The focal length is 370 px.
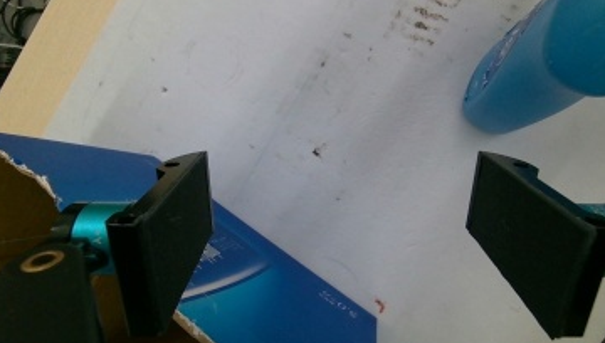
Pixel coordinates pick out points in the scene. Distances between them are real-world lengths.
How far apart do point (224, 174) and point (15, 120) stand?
0.25 metres

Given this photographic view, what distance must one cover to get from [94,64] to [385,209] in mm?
307

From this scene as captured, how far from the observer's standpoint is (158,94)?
0.34 m

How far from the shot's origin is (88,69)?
35.7cm

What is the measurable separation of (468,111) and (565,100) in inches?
4.24

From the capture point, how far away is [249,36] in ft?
1.07

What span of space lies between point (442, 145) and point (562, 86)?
140mm

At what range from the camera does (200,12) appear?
33.5 centimetres

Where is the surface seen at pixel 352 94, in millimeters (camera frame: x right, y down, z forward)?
(42, -64, 305)

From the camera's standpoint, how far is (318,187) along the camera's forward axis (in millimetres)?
308

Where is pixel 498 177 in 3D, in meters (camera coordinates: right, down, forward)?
(0.051, 0.002, 0.093)

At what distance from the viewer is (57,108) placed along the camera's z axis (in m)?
0.36

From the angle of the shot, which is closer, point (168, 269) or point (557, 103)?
point (168, 269)

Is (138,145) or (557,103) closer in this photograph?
(557,103)

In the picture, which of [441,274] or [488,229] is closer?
[488,229]

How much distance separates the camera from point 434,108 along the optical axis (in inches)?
11.50

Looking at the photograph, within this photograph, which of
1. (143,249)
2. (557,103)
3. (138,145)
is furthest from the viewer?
(138,145)

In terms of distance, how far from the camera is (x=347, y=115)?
12.03 inches

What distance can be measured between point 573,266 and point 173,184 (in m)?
0.08

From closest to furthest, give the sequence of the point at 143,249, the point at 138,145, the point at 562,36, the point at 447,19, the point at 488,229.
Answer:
the point at 143,249
the point at 488,229
the point at 562,36
the point at 447,19
the point at 138,145

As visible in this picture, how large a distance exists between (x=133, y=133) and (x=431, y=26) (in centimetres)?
28.2

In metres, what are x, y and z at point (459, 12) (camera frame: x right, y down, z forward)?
(0.128, -0.129, 0.290)

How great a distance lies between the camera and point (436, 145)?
0.29m
